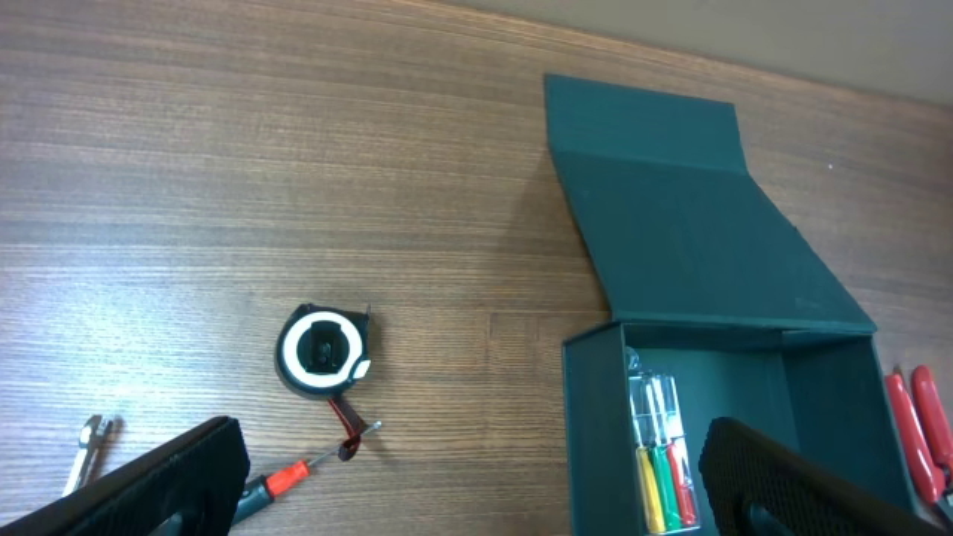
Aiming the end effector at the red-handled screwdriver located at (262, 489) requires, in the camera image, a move down.
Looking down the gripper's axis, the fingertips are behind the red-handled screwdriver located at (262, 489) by 0.120 m.
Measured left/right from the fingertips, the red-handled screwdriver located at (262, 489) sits 0.122 m to the left.
